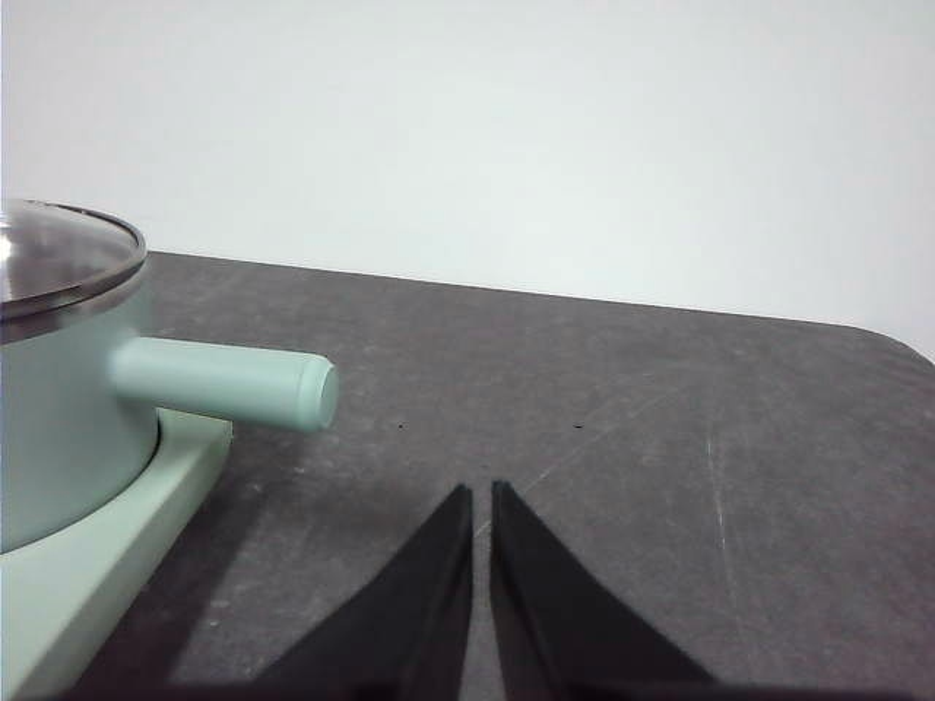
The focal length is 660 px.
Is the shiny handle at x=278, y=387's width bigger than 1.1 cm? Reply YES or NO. YES
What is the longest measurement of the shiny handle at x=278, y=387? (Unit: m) 0.085
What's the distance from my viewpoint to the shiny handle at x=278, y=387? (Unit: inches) 9.7
